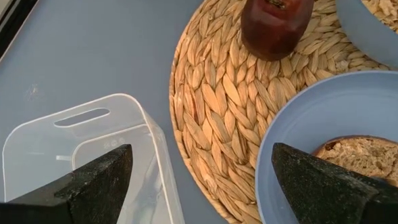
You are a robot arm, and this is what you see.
the plate @ 334,128 distance along gripper axis: 8.9 cm
side offset the plate @ 334,128: right: 12.6 cm
